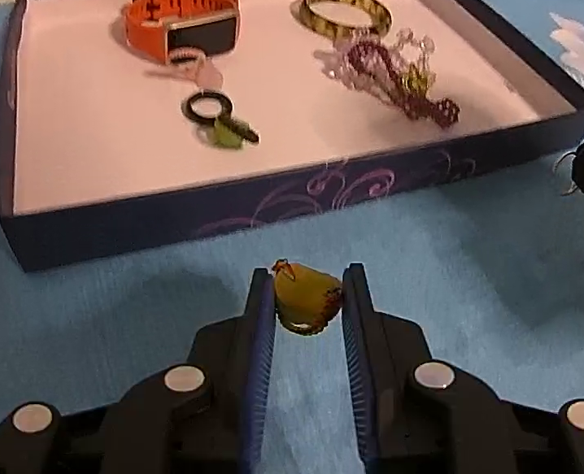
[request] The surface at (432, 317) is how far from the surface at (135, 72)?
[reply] Looks like 0.185 meters.
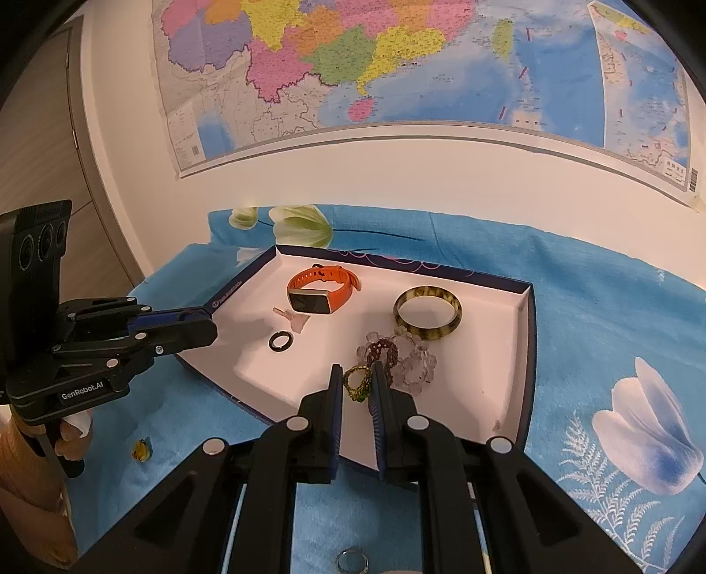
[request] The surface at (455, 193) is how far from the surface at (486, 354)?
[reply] Looks like 0.187 meters.
